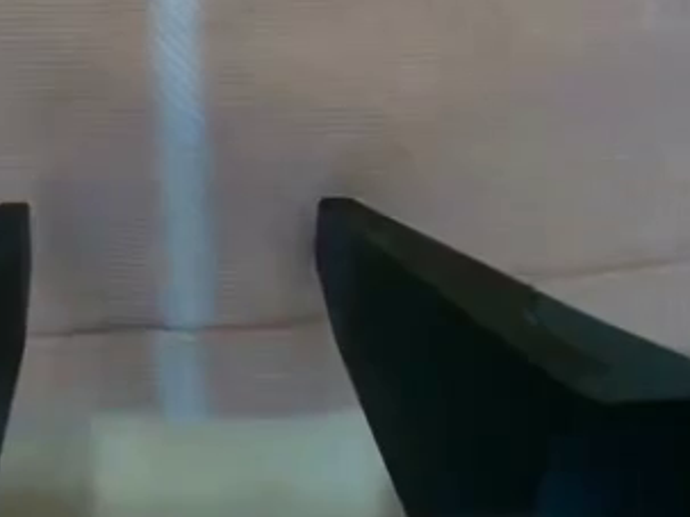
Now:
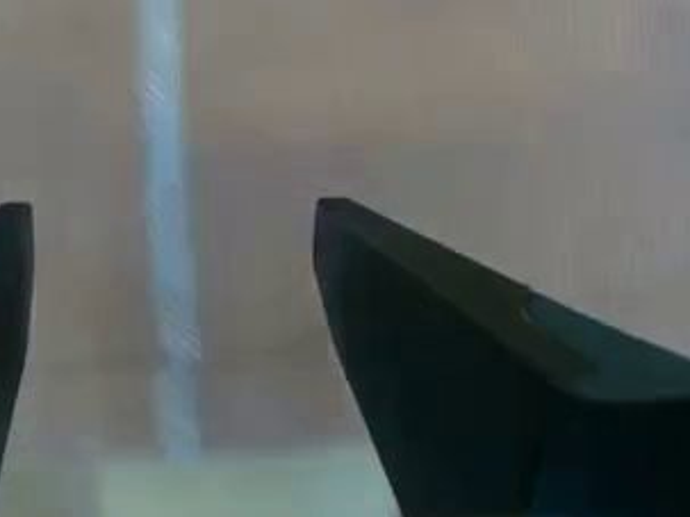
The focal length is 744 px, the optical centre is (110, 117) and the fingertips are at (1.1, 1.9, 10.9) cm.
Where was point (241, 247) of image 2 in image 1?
[257, 209]
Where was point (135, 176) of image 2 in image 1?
[146, 138]
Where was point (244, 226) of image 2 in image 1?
[262, 188]
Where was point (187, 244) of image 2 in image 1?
[201, 208]
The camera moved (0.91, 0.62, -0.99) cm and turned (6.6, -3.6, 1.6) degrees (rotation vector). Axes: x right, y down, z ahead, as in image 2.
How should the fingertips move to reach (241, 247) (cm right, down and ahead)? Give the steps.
In image 1: (257, 209)
Lens distortion: small
Corrected for the turn = (257, 209) rotated by (-6.6, 3.6, -1.6) degrees = (314, 295)
Disparity in x = 314 − 241 = 73 px
Pixels from centre = 314 − 110 = 204 px
Depth = (focal length × move right − pixels from centre × move ahead) ÷ disparity = (744 × 0.91 − 204 × (-0.99)) ÷ 73 = (677.04 − (-201.96)) ÷ 73 = 879 ÷ 73 = 12.0 cm
Right of the camera = (x − centre x) × depth ÷ focal length = (241 − 110) × 12.0 ÷ 744 = 2.1 cm
Down from the camera = (y − centre y) × depth ÷ focal length = (247 − 117) × 12.0 ÷ 744 = 2.1 cm
Offset = (right, down, depth) − fingertips = (2.1, 2.1, 12.0) − (1.1, 1.9, 10.9) = (1.0, 0.2, 1.1) cm
Would the fingertips close on that exact spot? maybe
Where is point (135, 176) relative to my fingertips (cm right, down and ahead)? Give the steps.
In image 1: (146, 138)
Lens distortion: small
Corrected for the turn = (146, 138) rotated by (-6.6, 3.6, -1.6) degrees = (195, 223)
Disparity in x = 195 − 135 = 60 px
Pixels from centre = 195 − 110 = 85 px
Depth = (focal length × move right − pixels from centre × move ahead) ÷ disparity = (744 × 0.91 − 85 × (-0.99)) ÷ 60 = (677.04 − (-84.15)) ÷ 60 = 761.19 ÷ 60 = 12.7 cm
Right of the camera = (x − centre x) × depth ÷ focal length = (135 − 110) × 12.7 ÷ 744 = 0.4 cm
Down from the camera = (y − centre y) × depth ÷ focal length = (176 − 117) × 12.7 ÷ 744 = 1.0 cm
Offset = (right, down, depth) − fingertips = (0.4, 1.0, 12.7) − (1.1, 1.9, 10.9) = (-0.7, -0.9, 1.8) cm
Would the fingertips close on that exact spot? no
